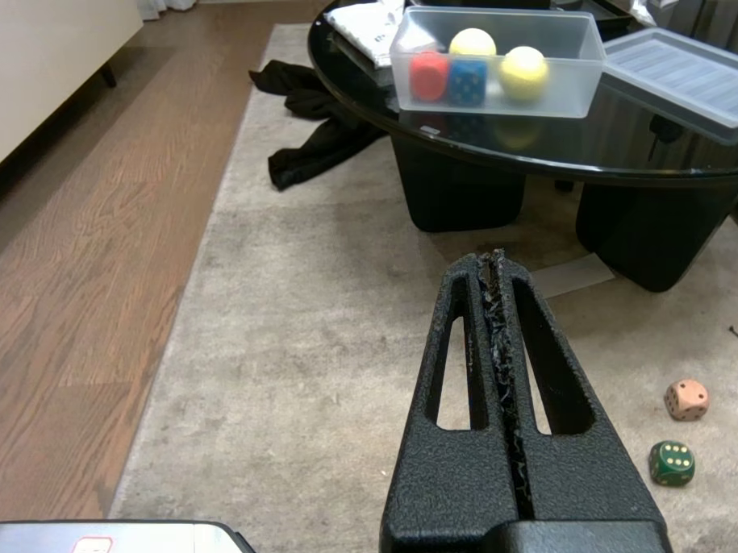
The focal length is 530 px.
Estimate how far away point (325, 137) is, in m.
1.354
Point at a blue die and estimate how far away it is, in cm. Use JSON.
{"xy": [468, 80], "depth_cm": 62.7}
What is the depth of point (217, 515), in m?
0.714
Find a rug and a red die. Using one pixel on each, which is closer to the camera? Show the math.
Rug: at (321, 388), depth ≈ 86.1 cm
Red die: at (428, 75), depth ≈ 62.9 cm
Compare the depths: 62.9 < 86.1
Closer: red die
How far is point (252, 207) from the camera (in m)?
1.213
